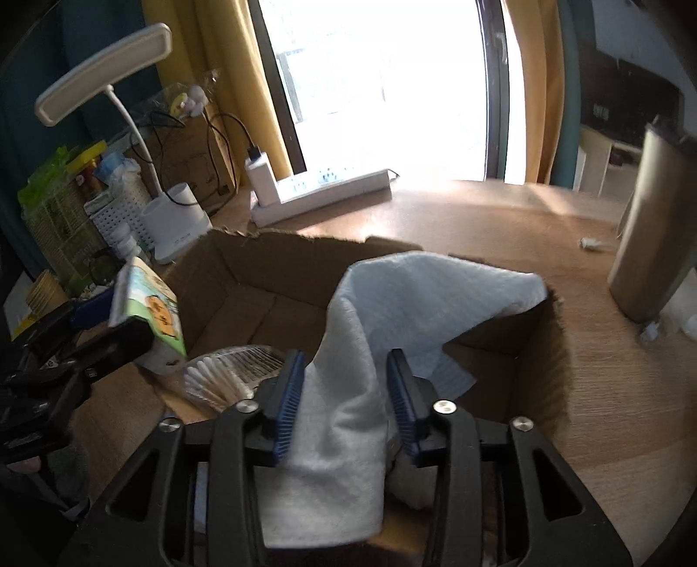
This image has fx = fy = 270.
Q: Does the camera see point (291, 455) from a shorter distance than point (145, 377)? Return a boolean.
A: True
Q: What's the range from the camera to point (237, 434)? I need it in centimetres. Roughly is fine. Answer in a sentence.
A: In camera coordinates, point (237, 434) has a depth of 6 centimetres.
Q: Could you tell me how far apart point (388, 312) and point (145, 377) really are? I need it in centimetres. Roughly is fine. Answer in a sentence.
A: Point (388, 312) and point (145, 377) are 14 centimetres apart.
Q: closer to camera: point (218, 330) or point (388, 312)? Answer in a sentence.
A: Comparing point (218, 330) with point (388, 312), the nearer to the camera is point (388, 312).
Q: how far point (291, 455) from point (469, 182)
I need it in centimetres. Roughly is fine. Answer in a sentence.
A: Point (291, 455) and point (469, 182) are 37 centimetres apart.
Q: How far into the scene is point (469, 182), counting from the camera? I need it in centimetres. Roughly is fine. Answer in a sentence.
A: Point (469, 182) sits 32 centimetres from the camera.
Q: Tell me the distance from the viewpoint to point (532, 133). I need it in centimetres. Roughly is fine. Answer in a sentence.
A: The camera sees point (532, 133) at a depth of 55 centimetres.
